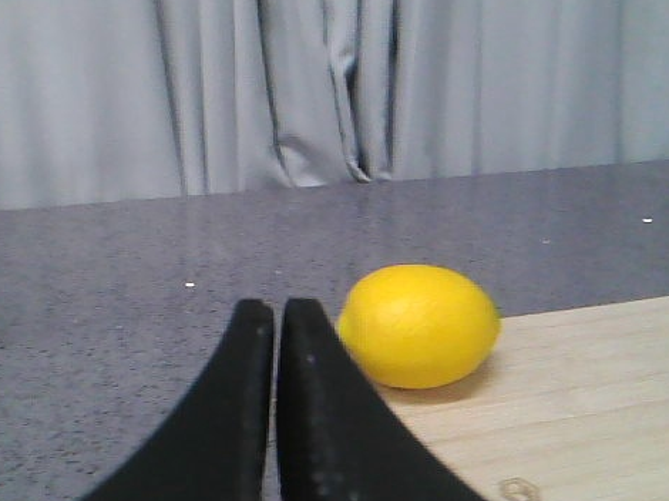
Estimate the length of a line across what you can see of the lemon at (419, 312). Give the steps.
True span: about 6.3 cm
Edge pixels: (419, 265), (419, 389)
Apparent span = 389 - 265 = 124 px
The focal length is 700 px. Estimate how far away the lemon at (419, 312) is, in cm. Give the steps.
Depth = focal length * true span / apparent span = 700 * 6.3 / 124 = 35.6 cm
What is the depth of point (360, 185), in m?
0.766
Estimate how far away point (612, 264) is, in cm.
58.2
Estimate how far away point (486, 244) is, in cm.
62.0
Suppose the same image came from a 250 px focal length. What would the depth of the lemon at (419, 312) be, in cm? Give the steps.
Depth = focal length * true span / apparent span = 250 * 6.3 / 124 = 12.7 cm
